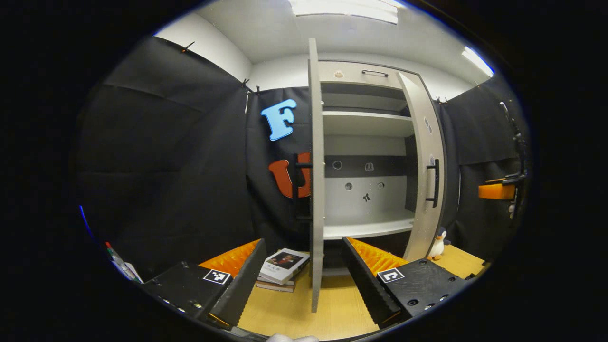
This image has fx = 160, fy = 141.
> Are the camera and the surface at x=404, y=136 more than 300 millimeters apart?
yes
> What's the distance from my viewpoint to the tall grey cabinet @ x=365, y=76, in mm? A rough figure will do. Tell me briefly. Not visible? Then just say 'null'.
409 millimeters or so.
